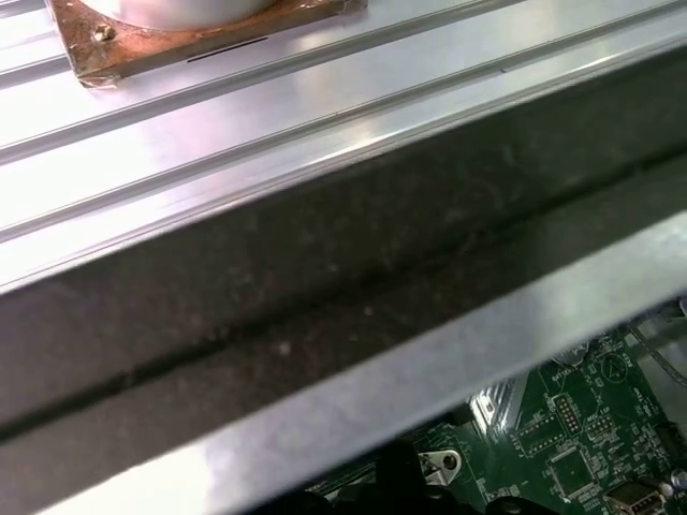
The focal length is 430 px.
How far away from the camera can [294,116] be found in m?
0.22

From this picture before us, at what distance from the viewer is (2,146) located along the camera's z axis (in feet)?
0.66

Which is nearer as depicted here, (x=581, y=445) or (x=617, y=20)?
(x=581, y=445)

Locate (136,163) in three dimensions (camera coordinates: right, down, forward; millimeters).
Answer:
(-101, -48, 205)

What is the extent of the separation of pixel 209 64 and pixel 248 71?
0.066 feet

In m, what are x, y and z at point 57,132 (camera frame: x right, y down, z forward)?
(-0.140, -0.064, 0.204)

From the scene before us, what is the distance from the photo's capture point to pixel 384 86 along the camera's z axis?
227mm

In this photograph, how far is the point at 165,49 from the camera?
211mm

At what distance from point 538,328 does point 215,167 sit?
20.3cm

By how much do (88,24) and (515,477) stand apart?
0.29 metres

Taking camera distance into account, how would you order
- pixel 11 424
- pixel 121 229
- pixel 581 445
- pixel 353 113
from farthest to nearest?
1. pixel 353 113
2. pixel 121 229
3. pixel 581 445
4. pixel 11 424

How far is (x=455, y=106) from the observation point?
0.23 meters

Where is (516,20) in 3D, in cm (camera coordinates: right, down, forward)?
(9.9, -14.0, 24.2)

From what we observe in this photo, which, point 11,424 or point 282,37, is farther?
point 282,37

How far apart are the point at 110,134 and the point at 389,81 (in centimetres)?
14.5

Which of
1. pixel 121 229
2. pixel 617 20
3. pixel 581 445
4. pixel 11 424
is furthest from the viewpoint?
pixel 617 20

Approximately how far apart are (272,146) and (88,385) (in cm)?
20.0

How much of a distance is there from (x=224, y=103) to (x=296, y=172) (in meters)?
0.05

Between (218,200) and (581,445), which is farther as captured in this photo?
(218,200)

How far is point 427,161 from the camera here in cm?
3.1

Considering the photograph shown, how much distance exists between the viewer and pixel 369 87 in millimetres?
226

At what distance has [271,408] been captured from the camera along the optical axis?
29 mm

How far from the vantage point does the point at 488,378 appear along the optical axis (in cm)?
3.0
